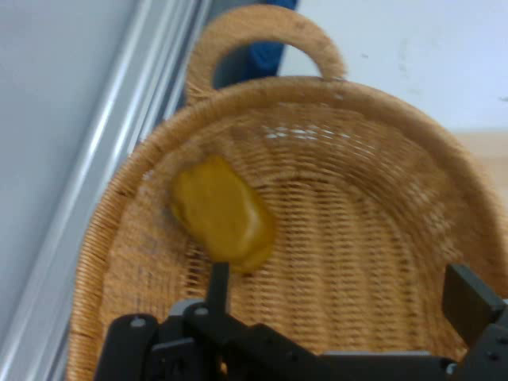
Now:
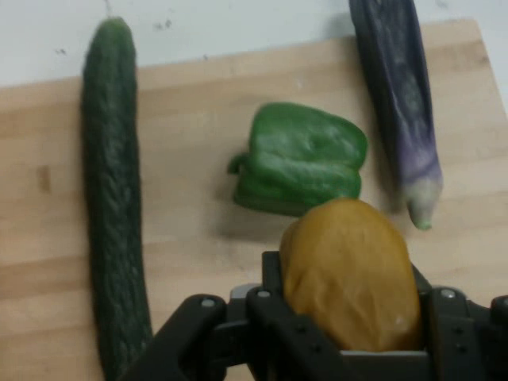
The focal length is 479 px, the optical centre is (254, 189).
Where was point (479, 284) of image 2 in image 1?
out of view
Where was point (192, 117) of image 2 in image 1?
out of view
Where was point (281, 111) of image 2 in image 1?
out of view
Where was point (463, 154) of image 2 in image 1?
out of view
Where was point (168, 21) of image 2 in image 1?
out of view
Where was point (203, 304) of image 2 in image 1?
on the gripper
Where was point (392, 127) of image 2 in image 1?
out of view
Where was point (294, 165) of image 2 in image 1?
out of view
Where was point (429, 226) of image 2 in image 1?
out of view
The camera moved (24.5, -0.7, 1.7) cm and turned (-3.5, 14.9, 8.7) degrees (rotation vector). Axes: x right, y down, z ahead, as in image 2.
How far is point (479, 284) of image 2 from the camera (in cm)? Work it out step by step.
In image 1: out of view, so can't triangulate
Estimated depth: about 32.4 cm
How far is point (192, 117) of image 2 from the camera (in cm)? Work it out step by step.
In image 1: out of view, so can't triangulate
Estimated depth: about 36.1 cm
